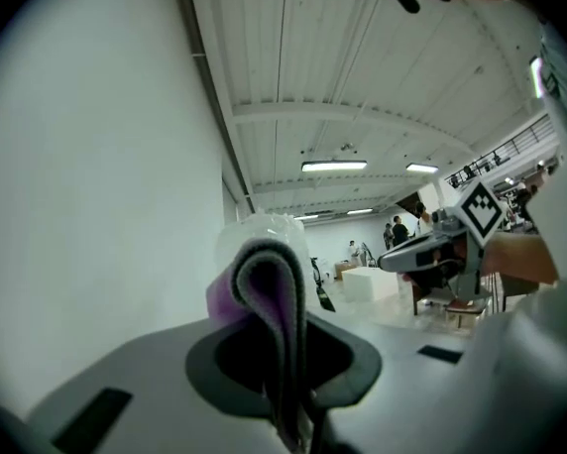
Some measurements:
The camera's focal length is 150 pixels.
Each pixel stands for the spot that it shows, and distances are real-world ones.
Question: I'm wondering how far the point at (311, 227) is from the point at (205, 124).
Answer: 373.9 centimetres.

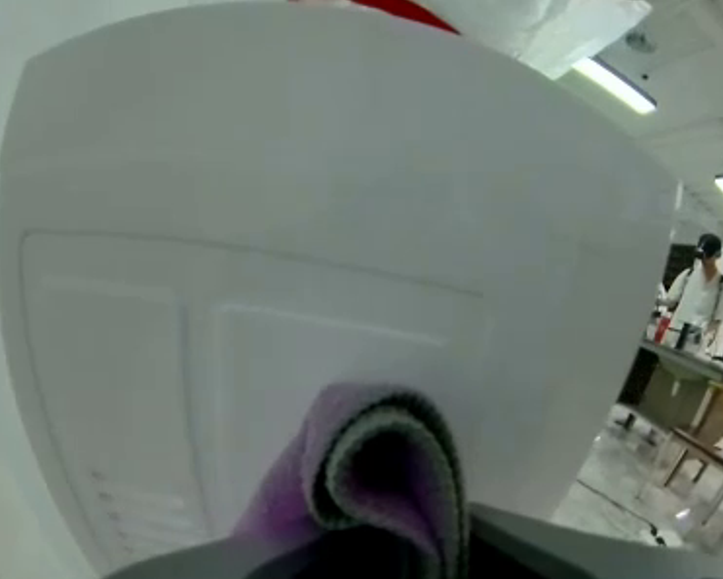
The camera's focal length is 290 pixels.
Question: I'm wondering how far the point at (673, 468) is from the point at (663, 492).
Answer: 14.3 centimetres.

